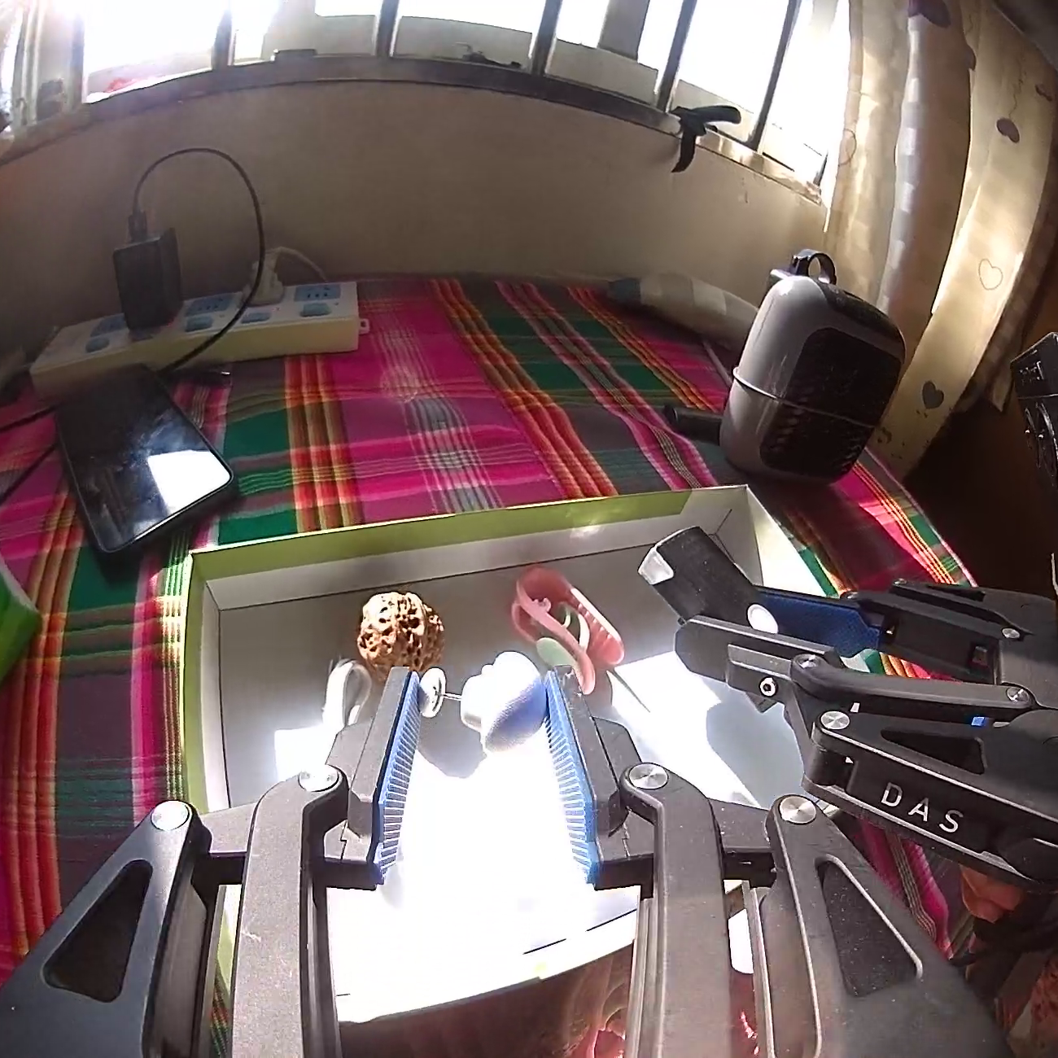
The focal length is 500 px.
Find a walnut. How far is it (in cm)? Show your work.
Position in the image: (401, 630)
Edges: (357, 640), (442, 624)
Apparent size = √((442 - 357)² + (640 - 624)²) = 86 px
True size ≈ 2.8 cm
Depth = focal length × true size / apparent size = 500 × 2.8 / 86 = 16.3 cm
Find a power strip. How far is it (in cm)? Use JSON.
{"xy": [316, 317], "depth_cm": 29.1}
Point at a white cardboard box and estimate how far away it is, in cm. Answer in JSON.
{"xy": [483, 905], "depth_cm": 12.5}
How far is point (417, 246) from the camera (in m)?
0.401
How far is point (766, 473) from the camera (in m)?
0.277
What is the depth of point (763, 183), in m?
0.400
